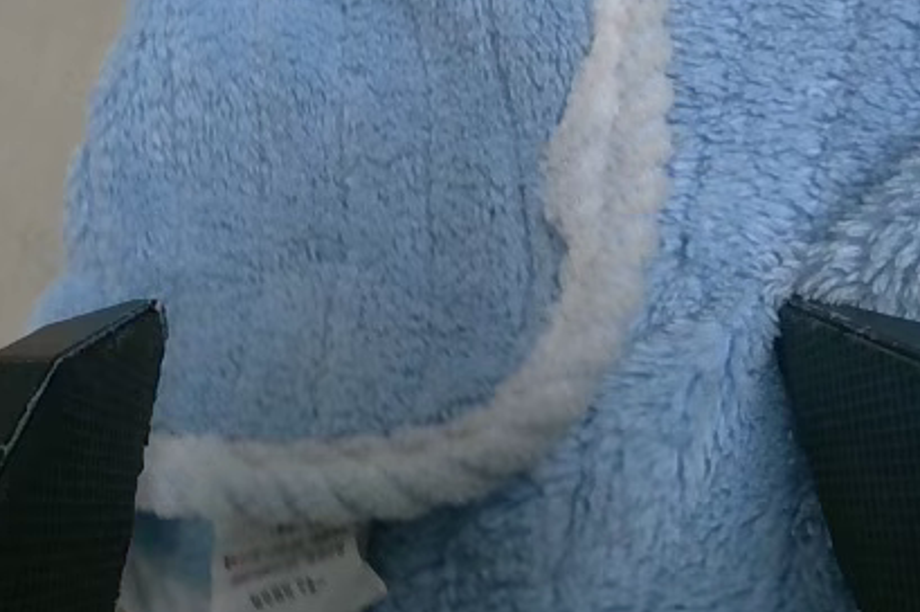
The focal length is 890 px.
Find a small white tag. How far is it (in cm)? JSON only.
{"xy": [295, 581], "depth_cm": 9.2}
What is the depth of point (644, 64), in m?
0.104
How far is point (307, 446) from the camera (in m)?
0.095
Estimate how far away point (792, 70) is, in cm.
10.2
